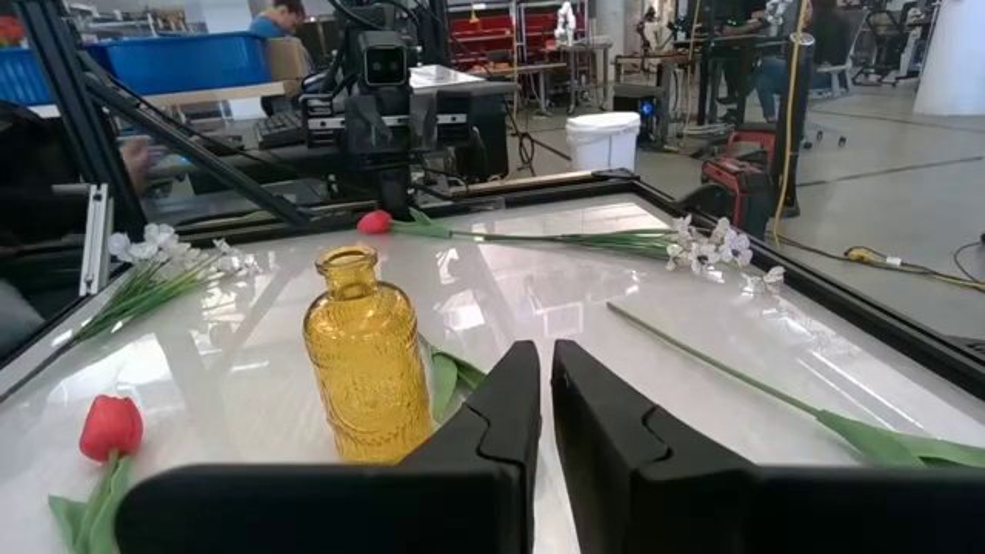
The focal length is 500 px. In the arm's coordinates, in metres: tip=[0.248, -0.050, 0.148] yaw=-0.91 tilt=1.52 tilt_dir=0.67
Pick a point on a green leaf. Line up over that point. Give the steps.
Green leaf: at (442, 363)
Spot straight below the gripper: below the picture
Error right in the picture ≈ -0.067 m
Error up in the picture ≈ 0.235 m
Picture right, in the arm's axes = (cos(yaw), sin(yaw)) = (cos(-0.91), sin(-0.91)) = (0.614, -0.790)
Picture up, in the arm's axes = (-sin(yaw), cos(yaw)) = (0.790, 0.614)
Move = error right × picture right + error up × picture up = -0.067 × (0.614, -0.790) + 0.235 × (0.790, 0.614) = (0.145, 0.197) m
Target = tip + move = (0.248, -0.050) + (0.145, 0.197) = (0.393, 0.147) m
Length of the move = √(0.145² + 0.197²) = 0.245 m
Lined up before moving (within 0.02 m)? 0.245 ≥ 0.02, so no
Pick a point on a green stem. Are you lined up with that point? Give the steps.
Green stem: at (696, 353)
Spot straight below the gripper: below the picture
Error right in the picture ≈ 0.123 m
Error up in the picture ≈ 0.221 m
Picture right, in the arm's axes = (cos(yaw), sin(yaw)) = (cos(-0.91), sin(-0.91)) = (0.614, -0.790)
Picture up, in the arm's axes = (-sin(yaw), cos(yaw)) = (0.790, 0.614)
Move = error right × picture right + error up × picture up = 0.123 × (0.614, -0.790) + 0.221 × (0.790, 0.614) = (0.250, 0.039) m
Target = tip + move = (0.248, -0.050) + (0.250, 0.039) = (0.498, -0.011) m
Length of the move = √(0.250² + 0.039²) = 0.253 m
Lined up (within 0.02 m)? 0.253 ≥ 0.02, so no
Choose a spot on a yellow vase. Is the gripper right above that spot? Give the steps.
Yellow vase: at (360, 320)
Spot straight below the gripper: below the picture
Error right in the picture ≈ -0.089 m
Error up in the picture ≈ 0.141 m
Picture right, in the arm's axes = (cos(yaw), sin(yaw)) = (cos(-0.91), sin(-0.91)) = (0.614, -0.790)
Picture up, in the arm's axes = (-sin(yaw), cos(yaw)) = (0.790, 0.614)
Move = error right × picture right + error up × picture up = -0.089 × (0.614, -0.790) + 0.141 × (0.790, 0.614) = (0.057, 0.157) m
Target = tip + move = (0.248, -0.050) + (0.057, 0.157) = (0.305, 0.107) m
Length of the move = √(0.057² + 0.157²) = 0.167 m
Lined up (within 0.02 m)? 0.167 ≥ 0.02, so no
